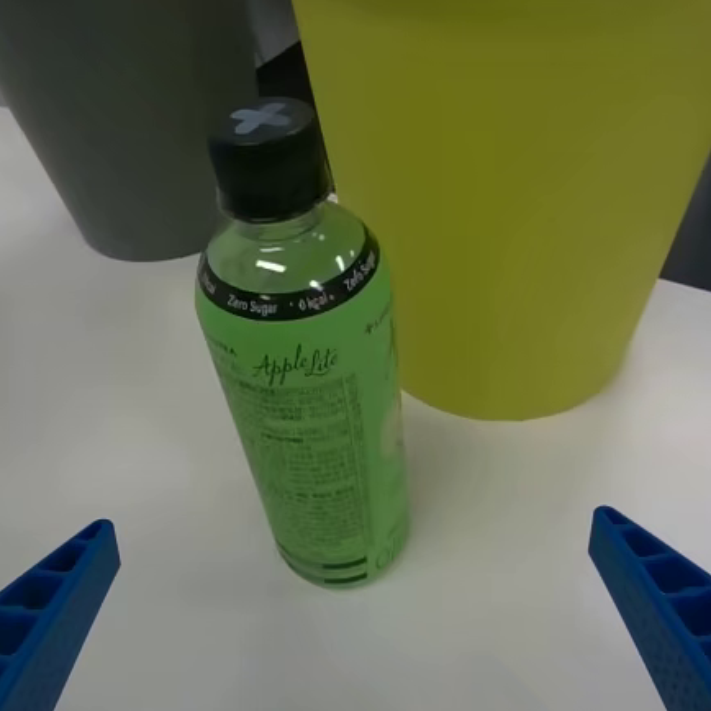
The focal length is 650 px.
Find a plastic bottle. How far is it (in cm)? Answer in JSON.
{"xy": [305, 357], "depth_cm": 18.7}
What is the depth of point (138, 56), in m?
0.38
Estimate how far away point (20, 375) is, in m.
0.41
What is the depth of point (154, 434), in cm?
36.5
